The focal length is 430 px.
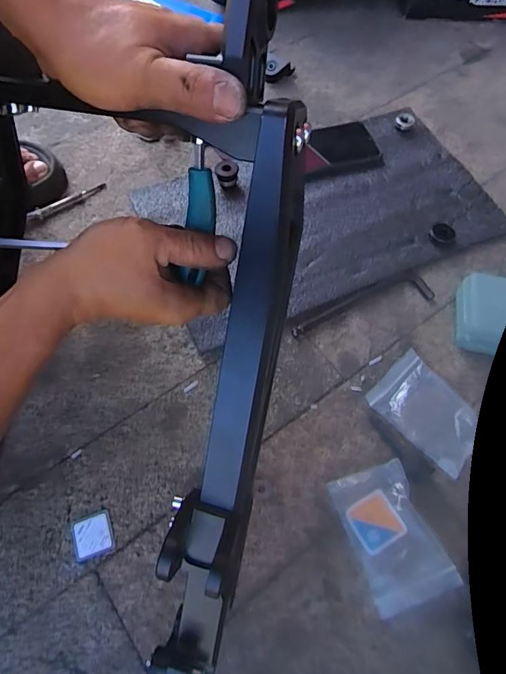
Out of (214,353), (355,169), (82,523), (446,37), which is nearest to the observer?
(82,523)

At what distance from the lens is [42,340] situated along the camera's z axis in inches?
9.79

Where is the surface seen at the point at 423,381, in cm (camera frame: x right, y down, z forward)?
(18.4, 4.8, 47.0)

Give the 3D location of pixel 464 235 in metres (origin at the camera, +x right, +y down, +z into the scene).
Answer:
(0.270, -0.130, 0.550)

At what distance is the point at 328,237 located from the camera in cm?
53.6

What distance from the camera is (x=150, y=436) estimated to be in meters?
0.436

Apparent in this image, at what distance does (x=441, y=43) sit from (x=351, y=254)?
1.590ft

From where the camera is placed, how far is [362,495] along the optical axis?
1.382 feet

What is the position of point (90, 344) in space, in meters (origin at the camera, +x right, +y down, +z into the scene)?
(-0.178, 0.008, 0.475)

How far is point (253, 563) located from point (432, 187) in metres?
0.509

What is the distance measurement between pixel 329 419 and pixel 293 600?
0.548 ft

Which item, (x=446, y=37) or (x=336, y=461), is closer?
(x=336, y=461)

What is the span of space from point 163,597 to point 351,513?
0.184 m

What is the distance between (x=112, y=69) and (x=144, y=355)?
302 mm

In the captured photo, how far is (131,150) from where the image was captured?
59.7 cm

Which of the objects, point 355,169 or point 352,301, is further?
point 355,169

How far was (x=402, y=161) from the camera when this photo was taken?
1.966 feet

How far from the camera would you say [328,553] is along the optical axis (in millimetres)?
402

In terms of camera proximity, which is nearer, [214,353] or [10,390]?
[10,390]

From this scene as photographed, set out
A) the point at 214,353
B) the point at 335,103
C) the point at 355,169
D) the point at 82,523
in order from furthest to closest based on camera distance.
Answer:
the point at 335,103
the point at 355,169
the point at 214,353
the point at 82,523

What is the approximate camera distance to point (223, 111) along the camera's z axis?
0.737 feet

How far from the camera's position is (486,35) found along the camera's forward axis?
0.733 metres

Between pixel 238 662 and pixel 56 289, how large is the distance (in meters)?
0.333
